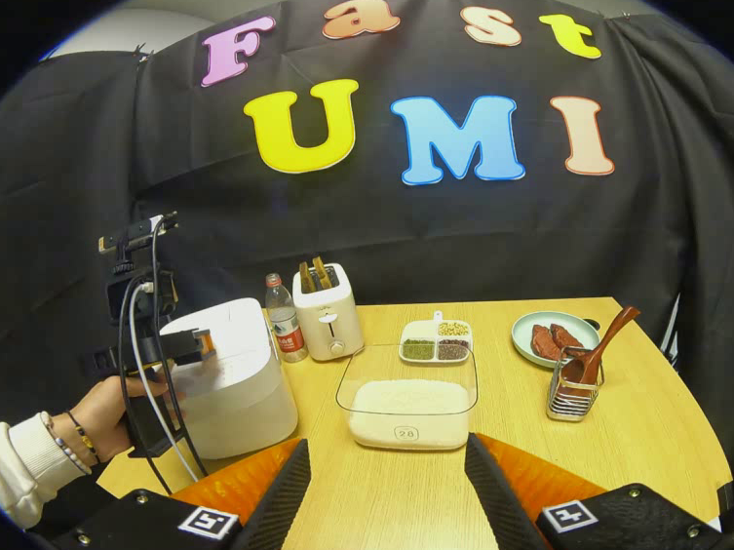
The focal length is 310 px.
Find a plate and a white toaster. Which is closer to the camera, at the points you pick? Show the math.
Plate: pixel (543, 317), depth: about 67.5 cm
White toaster: pixel (327, 314), depth: about 60.5 cm
Comparison: 60.5 < 67.5
Closer: white toaster
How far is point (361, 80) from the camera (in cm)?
62.7
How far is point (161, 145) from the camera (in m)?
0.685
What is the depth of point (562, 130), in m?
0.638
